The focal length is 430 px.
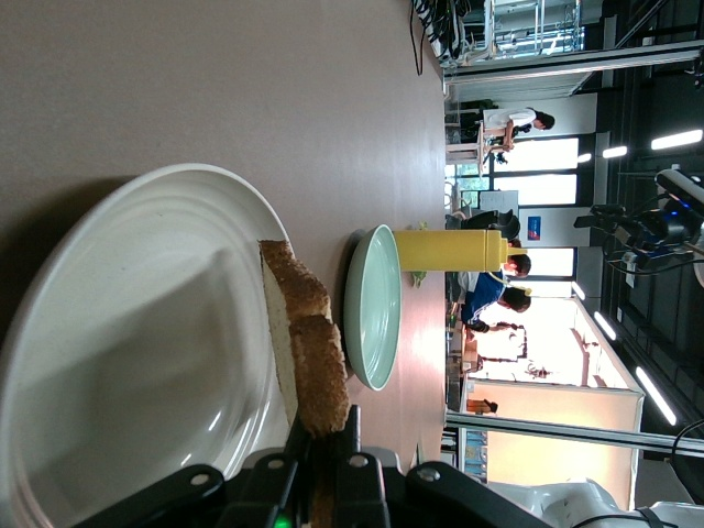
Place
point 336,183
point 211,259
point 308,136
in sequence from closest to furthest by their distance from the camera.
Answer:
point 211,259 < point 308,136 < point 336,183

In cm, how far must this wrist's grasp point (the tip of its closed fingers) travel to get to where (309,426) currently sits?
3.6

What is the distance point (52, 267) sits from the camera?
134 millimetres

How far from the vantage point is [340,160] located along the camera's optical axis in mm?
459

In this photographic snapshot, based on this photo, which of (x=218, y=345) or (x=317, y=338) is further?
(x=218, y=345)

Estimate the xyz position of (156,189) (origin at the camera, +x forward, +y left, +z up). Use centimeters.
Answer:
(18.4, 8.6, 3.4)

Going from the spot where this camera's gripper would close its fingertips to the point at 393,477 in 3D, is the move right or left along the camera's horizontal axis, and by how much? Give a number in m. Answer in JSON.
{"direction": "right", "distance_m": 0.021}

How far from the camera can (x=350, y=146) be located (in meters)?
0.487

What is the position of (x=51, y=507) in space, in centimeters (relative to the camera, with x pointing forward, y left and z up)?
(14.4, 10.4, -8.1)

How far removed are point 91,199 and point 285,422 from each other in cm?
18.9

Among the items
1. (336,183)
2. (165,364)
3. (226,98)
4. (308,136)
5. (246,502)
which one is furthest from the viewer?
(336,183)

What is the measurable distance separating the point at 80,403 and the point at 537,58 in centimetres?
149.8

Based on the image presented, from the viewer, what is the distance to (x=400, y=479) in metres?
0.117

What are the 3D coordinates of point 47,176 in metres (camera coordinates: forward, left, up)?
(0.155, 0.113, 0.034)

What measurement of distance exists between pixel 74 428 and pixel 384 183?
1.792ft

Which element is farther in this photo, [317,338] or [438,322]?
[438,322]

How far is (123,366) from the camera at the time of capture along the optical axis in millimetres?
173

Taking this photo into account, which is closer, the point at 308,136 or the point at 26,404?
the point at 26,404

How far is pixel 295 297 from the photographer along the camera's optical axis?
0.491 ft

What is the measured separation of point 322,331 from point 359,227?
39.2cm

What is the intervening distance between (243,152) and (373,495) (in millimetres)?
236

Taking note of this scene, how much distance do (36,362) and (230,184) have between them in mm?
120

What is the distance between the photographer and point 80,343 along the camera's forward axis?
0.155 meters

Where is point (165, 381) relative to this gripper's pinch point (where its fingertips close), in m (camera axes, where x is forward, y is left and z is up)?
(0.031, 0.077, 0.010)

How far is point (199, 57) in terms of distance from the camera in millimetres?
236

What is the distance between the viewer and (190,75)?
0.229 meters

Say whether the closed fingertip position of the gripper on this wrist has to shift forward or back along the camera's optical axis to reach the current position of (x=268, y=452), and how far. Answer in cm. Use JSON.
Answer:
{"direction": "back", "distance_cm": 2.2}
